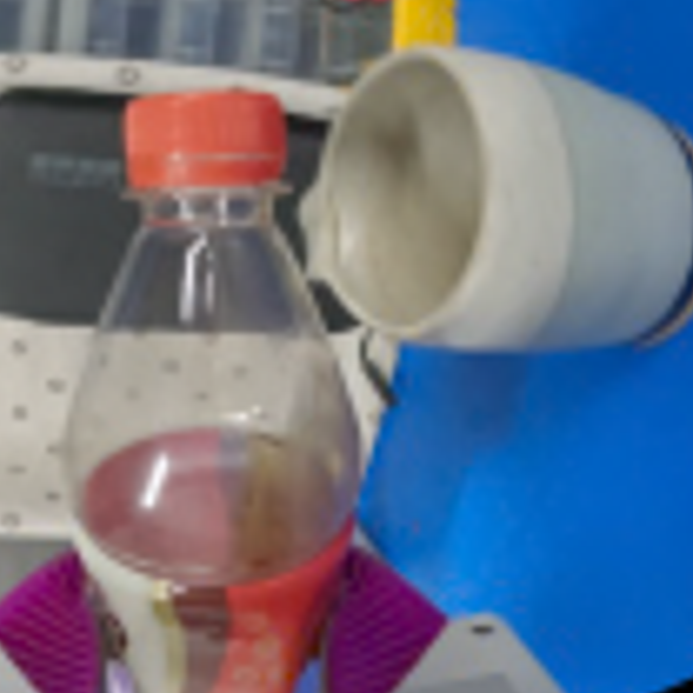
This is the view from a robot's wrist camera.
- Is the point at (549,576) more than 10cm from where the picture was taken? Return a boolean.
= True
- Locate the white cup with one point.
= (516,203)
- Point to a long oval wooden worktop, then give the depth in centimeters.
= No long oval wooden worktop in view
- What is the Euclidean distance between the point at (429,329) and the point at (169,49) in centimeters?
= 25.7
